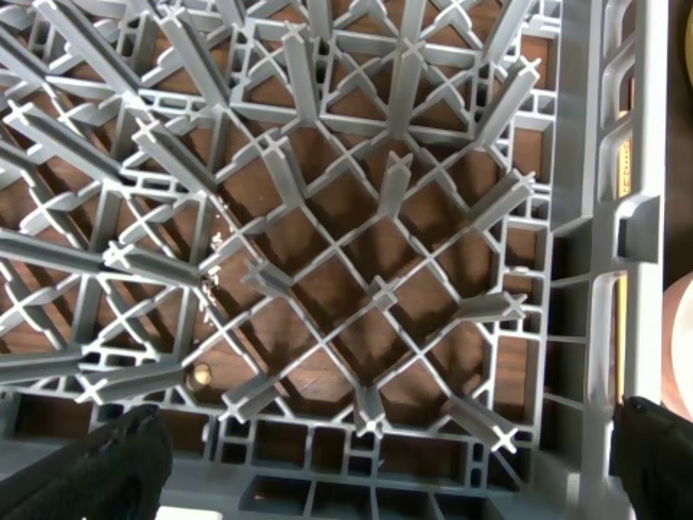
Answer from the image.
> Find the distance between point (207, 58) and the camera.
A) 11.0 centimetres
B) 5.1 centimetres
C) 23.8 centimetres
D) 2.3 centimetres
C) 23.8 centimetres
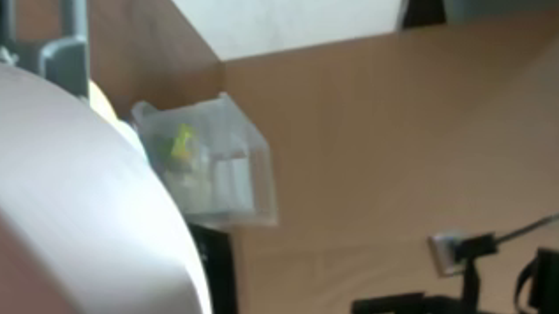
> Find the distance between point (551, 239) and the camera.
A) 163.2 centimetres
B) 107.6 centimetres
B) 107.6 centimetres
